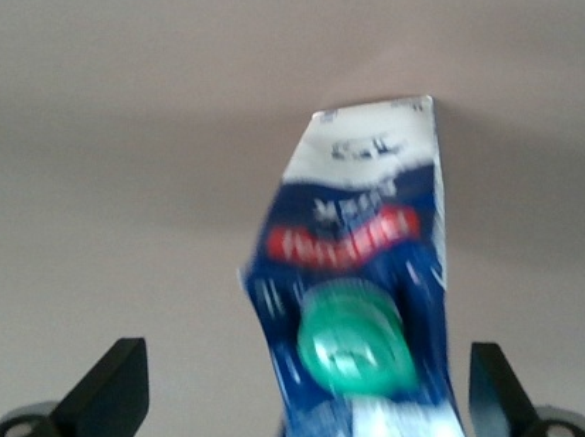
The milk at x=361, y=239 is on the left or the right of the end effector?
right

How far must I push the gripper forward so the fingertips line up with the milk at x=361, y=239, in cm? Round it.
about 5 centimeters

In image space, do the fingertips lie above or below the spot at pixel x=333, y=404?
above

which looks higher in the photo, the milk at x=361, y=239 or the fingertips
the milk at x=361, y=239

